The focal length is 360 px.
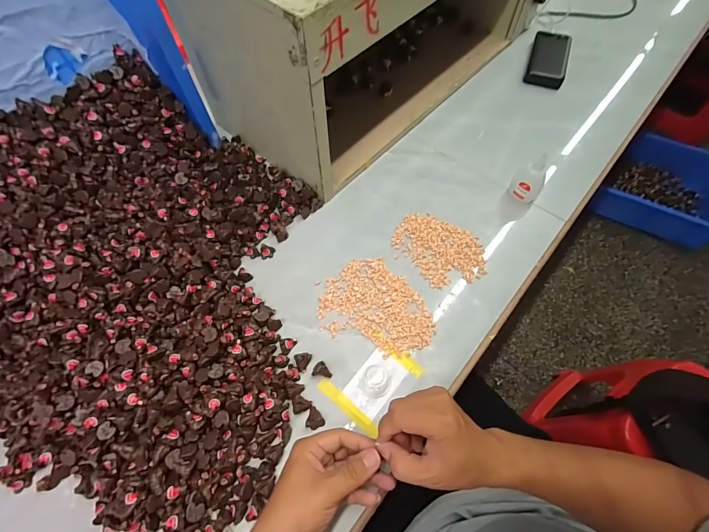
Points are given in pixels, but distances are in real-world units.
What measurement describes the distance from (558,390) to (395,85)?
0.931m

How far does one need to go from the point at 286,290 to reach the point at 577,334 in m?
1.119

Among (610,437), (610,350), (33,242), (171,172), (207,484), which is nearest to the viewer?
(207,484)

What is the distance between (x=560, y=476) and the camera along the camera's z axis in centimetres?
35.7

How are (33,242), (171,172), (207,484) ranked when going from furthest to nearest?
(171,172), (33,242), (207,484)

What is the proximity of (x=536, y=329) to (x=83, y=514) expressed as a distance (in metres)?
1.236

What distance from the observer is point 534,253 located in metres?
0.528

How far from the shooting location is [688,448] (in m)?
0.653

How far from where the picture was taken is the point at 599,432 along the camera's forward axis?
0.741m

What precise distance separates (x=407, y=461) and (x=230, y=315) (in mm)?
272

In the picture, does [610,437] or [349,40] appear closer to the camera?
[349,40]

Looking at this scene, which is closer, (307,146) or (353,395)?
(353,395)

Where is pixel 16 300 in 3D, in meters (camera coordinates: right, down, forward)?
(-0.415, 0.042, 0.438)

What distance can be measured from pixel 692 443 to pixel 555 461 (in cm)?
52.6

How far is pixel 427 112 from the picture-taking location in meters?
0.660

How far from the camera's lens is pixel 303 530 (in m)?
0.314

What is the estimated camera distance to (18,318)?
43.4cm

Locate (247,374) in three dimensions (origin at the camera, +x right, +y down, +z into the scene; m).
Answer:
(-0.128, 0.129, 0.426)

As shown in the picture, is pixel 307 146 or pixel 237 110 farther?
pixel 237 110

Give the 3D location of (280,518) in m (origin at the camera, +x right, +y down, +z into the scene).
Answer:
(-0.067, 0.226, 0.320)

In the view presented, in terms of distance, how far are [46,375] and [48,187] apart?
241 millimetres

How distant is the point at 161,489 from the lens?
0.372 m

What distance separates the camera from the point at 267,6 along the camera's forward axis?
0.358m
